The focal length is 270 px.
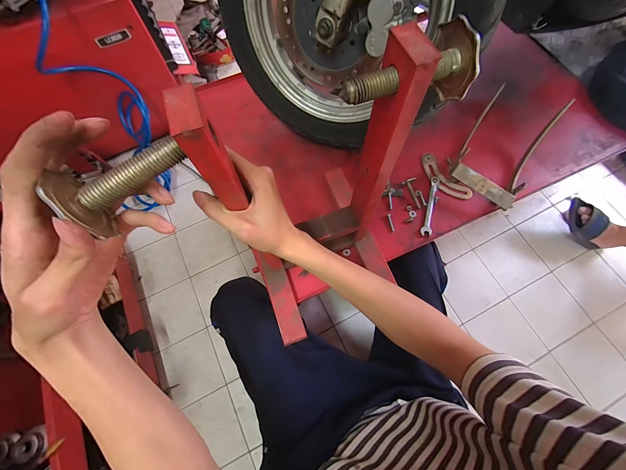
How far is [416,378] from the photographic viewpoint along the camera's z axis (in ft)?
1.664

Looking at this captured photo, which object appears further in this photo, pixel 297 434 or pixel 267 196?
pixel 297 434

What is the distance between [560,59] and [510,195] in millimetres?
540

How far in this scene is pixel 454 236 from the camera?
105.8 cm

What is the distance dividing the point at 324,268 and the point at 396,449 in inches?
11.71

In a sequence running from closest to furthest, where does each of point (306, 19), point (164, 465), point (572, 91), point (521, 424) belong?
point (521, 424) → point (164, 465) → point (306, 19) → point (572, 91)

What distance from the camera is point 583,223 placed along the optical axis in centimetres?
94.5

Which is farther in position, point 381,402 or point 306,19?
point 381,402

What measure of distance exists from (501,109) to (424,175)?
281 mm

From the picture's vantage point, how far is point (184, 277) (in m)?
1.030

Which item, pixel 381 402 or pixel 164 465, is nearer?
pixel 164 465

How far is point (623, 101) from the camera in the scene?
0.620 m

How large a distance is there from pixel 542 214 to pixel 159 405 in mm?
1424

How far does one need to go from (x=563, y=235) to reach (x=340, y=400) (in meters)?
1.159

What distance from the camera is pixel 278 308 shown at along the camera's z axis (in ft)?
1.507

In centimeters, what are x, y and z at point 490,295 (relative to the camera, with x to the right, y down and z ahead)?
(65.0, 22.2, 98.2)

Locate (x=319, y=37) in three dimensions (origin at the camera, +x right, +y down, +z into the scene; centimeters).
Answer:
(1.0, -29.2, 39.6)

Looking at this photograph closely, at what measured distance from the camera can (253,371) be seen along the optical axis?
51.3 centimetres

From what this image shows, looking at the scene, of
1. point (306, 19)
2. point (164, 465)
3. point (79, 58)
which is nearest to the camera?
point (164, 465)

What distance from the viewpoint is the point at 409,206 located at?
1.831 feet

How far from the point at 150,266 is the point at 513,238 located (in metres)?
1.445

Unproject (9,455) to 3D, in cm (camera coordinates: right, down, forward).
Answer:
(-55.4, 40.3, 48.9)

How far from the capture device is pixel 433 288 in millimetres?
549
